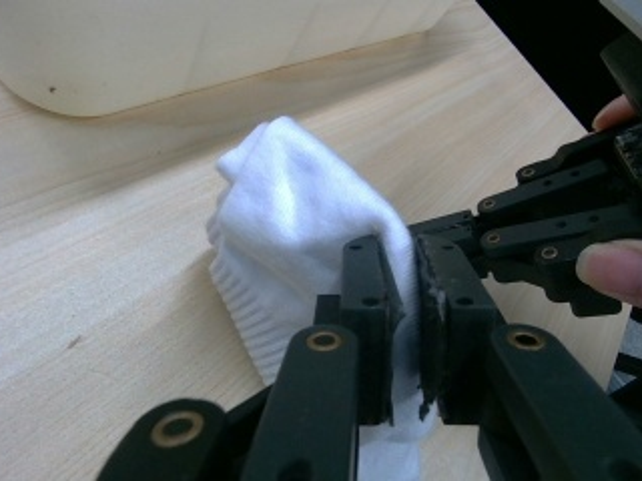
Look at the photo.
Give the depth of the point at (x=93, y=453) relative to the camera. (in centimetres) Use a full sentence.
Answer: The estimated depth of the point at (x=93, y=453) from the camera is 13.1 cm.
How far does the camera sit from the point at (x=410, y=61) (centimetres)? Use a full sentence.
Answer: Seen from the camera, the point at (x=410, y=61) lies at a depth of 29.4 cm.
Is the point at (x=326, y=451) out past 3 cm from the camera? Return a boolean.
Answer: True
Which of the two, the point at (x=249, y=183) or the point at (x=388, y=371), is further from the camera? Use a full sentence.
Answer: Of the pair the point at (x=249, y=183) and the point at (x=388, y=371), the one farther out is the point at (x=249, y=183).
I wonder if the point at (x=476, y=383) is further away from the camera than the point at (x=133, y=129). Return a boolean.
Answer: False
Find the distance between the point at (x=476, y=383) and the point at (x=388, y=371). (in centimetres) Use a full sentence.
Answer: The actual distance between the point at (x=476, y=383) and the point at (x=388, y=371) is close to 1.5 cm.
